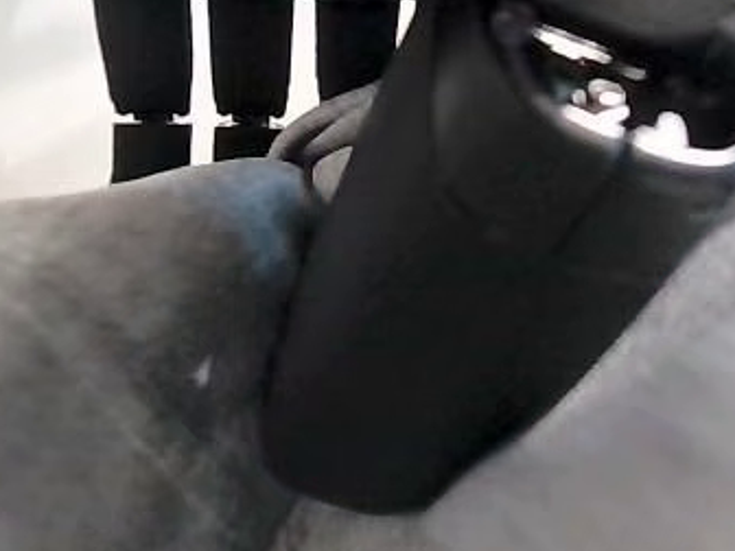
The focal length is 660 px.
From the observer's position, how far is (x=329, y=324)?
69 millimetres

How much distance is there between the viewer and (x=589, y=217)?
0.06 meters

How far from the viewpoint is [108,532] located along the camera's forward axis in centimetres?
6.4

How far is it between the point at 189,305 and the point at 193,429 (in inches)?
0.55

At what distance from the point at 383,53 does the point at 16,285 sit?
93 millimetres

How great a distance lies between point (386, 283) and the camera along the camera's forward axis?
0.06 meters

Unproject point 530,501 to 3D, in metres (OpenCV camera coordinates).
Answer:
(0.016, 0.022, 0.068)

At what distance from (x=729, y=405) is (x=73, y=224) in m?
0.07

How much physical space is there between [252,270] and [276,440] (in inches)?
0.82

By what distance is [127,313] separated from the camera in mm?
72

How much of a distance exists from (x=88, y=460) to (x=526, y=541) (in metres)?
0.04

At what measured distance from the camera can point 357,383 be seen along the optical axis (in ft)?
0.23

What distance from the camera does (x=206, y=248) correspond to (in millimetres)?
81

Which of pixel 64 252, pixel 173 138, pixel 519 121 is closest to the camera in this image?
pixel 519 121

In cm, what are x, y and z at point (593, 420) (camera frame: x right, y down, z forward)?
(2.3, 1.4, 7.0)

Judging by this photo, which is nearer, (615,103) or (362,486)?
(615,103)

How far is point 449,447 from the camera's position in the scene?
74 millimetres

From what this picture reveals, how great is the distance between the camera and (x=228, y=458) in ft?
0.25

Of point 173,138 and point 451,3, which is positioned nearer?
point 451,3

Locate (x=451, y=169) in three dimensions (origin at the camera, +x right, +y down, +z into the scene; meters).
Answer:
(0.007, -0.009, 0.055)

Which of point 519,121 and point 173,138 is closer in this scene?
point 519,121

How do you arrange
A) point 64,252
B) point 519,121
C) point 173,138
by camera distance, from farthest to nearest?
point 173,138 → point 64,252 → point 519,121
